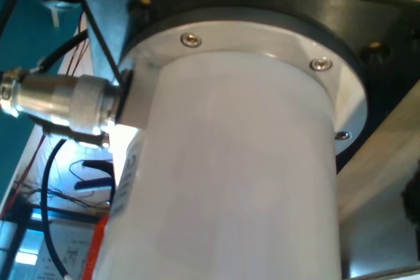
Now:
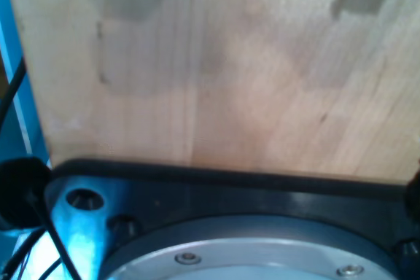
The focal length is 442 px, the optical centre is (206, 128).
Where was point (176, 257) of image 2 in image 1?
[182, 38]
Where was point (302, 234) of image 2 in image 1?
[285, 25]
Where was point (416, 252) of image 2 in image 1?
[381, 62]
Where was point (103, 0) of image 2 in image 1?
out of view
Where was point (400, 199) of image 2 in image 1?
[369, 1]
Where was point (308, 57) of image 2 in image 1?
out of view
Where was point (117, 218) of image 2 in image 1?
[136, 2]
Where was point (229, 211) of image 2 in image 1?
[228, 2]
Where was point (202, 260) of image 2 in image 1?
[202, 43]
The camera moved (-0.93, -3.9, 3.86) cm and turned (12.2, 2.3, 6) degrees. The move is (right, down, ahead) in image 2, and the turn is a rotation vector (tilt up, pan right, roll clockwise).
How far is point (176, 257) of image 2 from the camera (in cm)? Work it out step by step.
In image 1: (182, 38)
Lens distortion: small
Without the rotation = (182, 38) rotated by (-12.2, -2.3, -6) degrees = (161, 137)
Shift in y = 137 - 257 = -120 px
Pixels from centre = 137 - 128 = 9 px
Depth = (focal length * move down - pixels from centre * move ahead) / shift = (442 * (-3.9) - 9 * 3.86) / (-120) = (-1723.8 - 34.74) / (-120) = -1758.54 / (-120) = 14.7 cm
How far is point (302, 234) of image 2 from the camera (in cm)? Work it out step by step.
In image 1: (285, 25)
Lens distortion: small
Without the rotation = (285, 25) rotated by (-12.2, -2.3, -6) degrees = (259, 115)
Shift in y = 115 - 234 = -119 px
Pixels from centre = 115 - 128 = -13 px
Depth = (focal length * move down - pixels from centre * move ahead) / shift = (442 * (-3.9) - (-13) * 3.86) / (-119) = (-1723.8 - (-50.18)) / (-119) = -1673.62 / (-119) = 14.1 cm
